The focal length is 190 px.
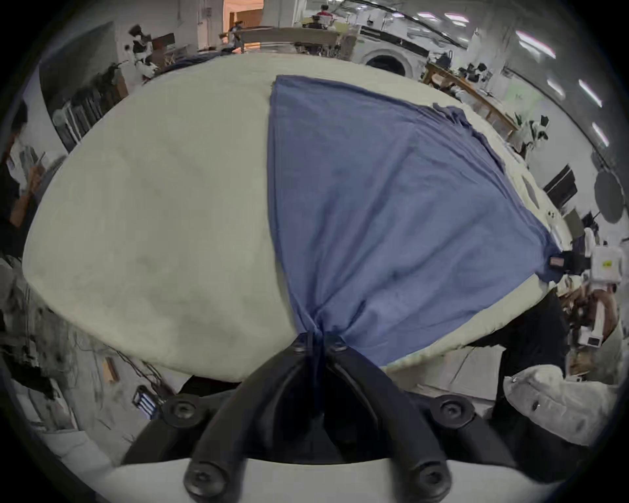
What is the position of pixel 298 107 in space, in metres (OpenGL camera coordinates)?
(-0.025, 0.219, -0.227)

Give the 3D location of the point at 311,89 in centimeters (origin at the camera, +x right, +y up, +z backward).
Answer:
(-0.7, 30.5, -26.4)

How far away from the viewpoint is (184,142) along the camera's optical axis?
0.582ft

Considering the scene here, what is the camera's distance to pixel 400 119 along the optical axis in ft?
0.889

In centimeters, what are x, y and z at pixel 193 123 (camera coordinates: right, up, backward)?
(-17.6, 18.7, -19.0)

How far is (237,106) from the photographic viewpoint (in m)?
0.216

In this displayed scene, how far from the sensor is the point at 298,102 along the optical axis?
23.6cm

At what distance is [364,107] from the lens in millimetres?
268

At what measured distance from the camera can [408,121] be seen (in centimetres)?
27.6

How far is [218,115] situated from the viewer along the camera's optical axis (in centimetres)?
20.3

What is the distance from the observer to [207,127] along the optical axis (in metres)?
0.192

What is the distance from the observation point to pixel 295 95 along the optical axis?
0.799 ft
